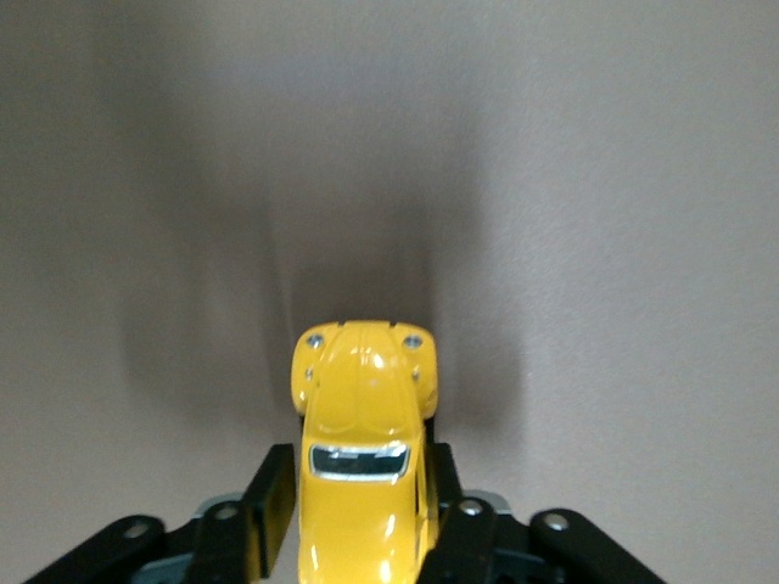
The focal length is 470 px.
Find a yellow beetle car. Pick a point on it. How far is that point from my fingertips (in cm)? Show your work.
Where the fingertips would meet: at (361, 465), depth ~ 16.4 cm
Yellow beetle car: at (363, 374), depth ~ 13.5 cm
Forward = object depth - fingertip depth = 13.5 - 16.4 = -2.9 cm
Right of the fingertips ~ 0.2 cm
Down from the fingertips ~ -3.7 cm
Total distance = sqrt(forward**2 + right**2 + down**2) = sqrt((-2.9)**2 + 0.2**2 + (-3.7)**2) = 4.7 cm
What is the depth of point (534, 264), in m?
0.155
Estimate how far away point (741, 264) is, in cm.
15.4
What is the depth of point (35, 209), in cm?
16.1
